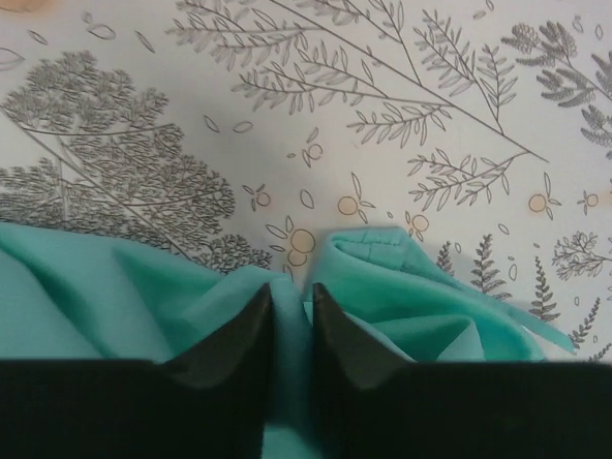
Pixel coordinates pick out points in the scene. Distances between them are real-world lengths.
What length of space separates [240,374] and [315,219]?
0.107 meters

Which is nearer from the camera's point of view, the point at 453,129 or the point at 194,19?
the point at 194,19

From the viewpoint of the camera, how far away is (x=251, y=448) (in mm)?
72

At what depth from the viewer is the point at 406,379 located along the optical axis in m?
0.033

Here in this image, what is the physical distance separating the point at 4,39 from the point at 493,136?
0.626 feet

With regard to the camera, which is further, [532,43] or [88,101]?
[532,43]

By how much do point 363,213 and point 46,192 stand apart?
126mm

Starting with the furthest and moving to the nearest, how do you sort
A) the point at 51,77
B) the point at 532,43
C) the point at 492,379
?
the point at 532,43 > the point at 51,77 > the point at 492,379

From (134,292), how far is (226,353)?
3.13 inches

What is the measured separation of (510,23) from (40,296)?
0.204m

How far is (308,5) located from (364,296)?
11.5cm

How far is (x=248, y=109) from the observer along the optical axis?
0.158 m

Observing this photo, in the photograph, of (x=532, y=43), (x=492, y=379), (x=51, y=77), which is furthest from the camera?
(x=532, y=43)

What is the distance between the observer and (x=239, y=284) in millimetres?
160

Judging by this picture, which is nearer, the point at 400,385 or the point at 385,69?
the point at 400,385

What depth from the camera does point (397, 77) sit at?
16.4cm

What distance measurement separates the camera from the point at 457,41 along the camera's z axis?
0.164 metres

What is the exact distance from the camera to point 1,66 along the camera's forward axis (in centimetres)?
14.2

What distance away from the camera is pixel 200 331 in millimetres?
159

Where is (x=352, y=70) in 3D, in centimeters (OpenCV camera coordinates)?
(1.8, -6.2, 16.0)

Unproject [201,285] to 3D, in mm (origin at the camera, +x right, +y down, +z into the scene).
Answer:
(-42, 22, 160)

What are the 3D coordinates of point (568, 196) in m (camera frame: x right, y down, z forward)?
(0.120, -0.015, 0.187)

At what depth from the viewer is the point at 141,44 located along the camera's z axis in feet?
0.483
